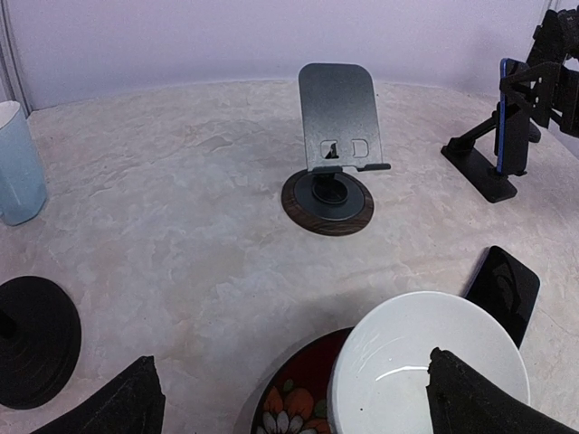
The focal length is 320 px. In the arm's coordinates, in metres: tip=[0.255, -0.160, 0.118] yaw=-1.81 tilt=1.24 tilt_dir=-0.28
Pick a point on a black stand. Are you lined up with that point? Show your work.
Black stand: at (479, 176)
Where the gripper would land if lowered straight down: (275, 419)
Gap right in the image ≈ 0.270 m
Gap up in the image ≈ 0.273 m
Image right, in the arm's axes = (cos(yaw), sin(yaw)) = (cos(-1.81), sin(-1.81)) = (-0.237, -0.972)
Image up, in the arm's axes = (-sin(yaw), cos(yaw)) = (0.972, -0.237)
Move = gap right · image right + gap up · image up = 0.270 · (-0.237, -0.972) + 0.273 · (0.972, -0.237) = (0.201, -0.327) m
Goal = tip + move = (0.255, -0.160) + (0.201, -0.327) = (0.456, -0.487) m
Distance to move = √(0.201² + (-0.327)²) = 0.384 m
Lined up (within 0.02 m)? 0.384 ≥ 0.02, so no
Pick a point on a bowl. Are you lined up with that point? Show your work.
Bowl: at (425, 344)
Where the gripper would land if lowered straight down: (275, 419)
Gap right in the image ≈ 0.089 m
Gap up in the image ≈ 0.035 m
Image right, in the arm's axes = (cos(yaw), sin(yaw)) = (cos(-1.81), sin(-1.81)) = (-0.237, -0.972)
Image up, in the arm's axes = (-sin(yaw), cos(yaw)) = (0.972, -0.237)
Move = gap right · image right + gap up · image up = 0.089 · (-0.237, -0.972) + 0.035 · (0.972, -0.237) = (0.013, -0.095) m
Goal = tip + move = (0.255, -0.160) + (0.013, -0.095) = (0.268, -0.255) m
Distance to move = √(0.013² + (-0.095)²) = 0.096 m
Lined up (within 0.02 m)? 0.096 ≥ 0.02, so no
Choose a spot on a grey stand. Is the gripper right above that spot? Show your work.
Grey stand: at (336, 113)
Where the gripper would land if lowered straight down: (275, 419)
Gap right in the image ≈ 0.043 m
Gap up in the image ≈ 0.213 m
Image right, in the arm's axes = (cos(yaw), sin(yaw)) = (cos(-1.81), sin(-1.81)) = (-0.237, -0.972)
Image up, in the arm's axes = (-sin(yaw), cos(yaw)) = (0.972, -0.237)
Move = gap right · image right + gap up · image up = 0.043 · (-0.237, -0.972) + 0.213 · (0.972, -0.237) = (0.197, -0.092) m
Goal = tip + move = (0.255, -0.160) + (0.197, -0.092) = (0.452, -0.252) m
Distance to move = √(0.197² + (-0.092)²) = 0.217 m
Lined up (within 0.02 m)? 0.217 ≥ 0.02, so no
